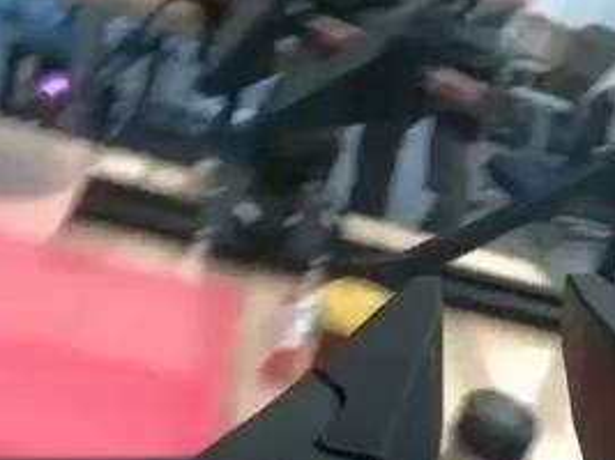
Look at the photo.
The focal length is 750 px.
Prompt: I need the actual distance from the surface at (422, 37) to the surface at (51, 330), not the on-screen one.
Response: 13.1 in

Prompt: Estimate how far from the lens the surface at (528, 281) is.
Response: 32.1 in

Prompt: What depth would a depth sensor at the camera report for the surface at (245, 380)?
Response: 21.9 in

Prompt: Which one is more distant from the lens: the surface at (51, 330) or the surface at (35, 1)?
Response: The surface at (35, 1)

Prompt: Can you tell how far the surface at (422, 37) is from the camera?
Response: 13.4 in

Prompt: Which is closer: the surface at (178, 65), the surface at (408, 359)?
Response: The surface at (408, 359)

